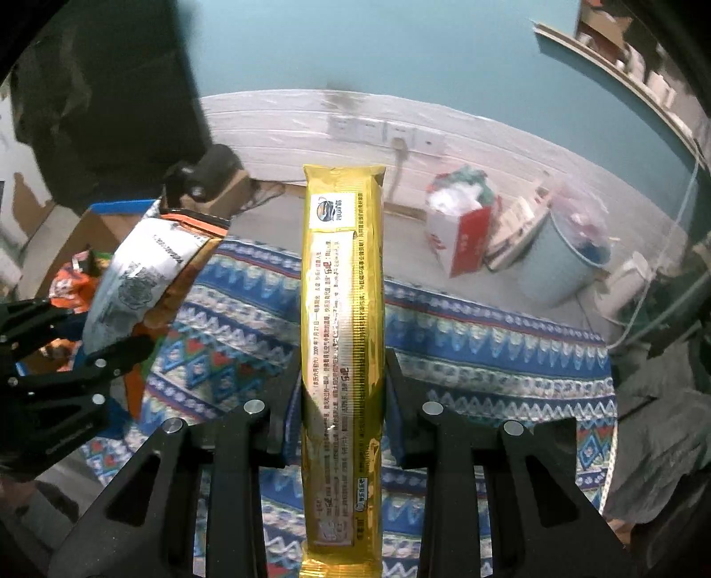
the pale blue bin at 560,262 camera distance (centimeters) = 55
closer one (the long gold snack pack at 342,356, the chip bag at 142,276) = long gold snack pack
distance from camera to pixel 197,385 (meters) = 0.26
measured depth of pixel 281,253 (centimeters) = 34
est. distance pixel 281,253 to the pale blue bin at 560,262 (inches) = 27
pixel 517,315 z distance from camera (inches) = 11
